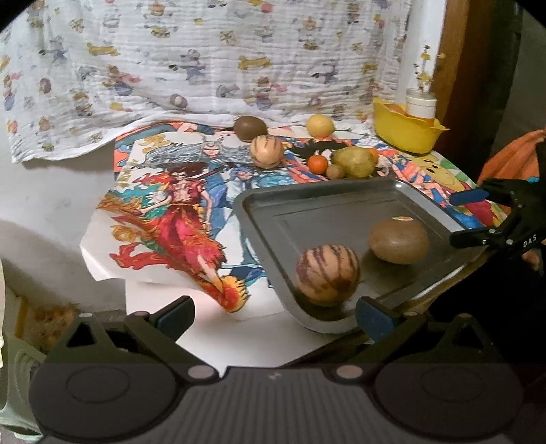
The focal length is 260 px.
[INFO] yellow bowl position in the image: 404,131
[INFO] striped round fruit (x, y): 327,275
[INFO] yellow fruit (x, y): 320,125
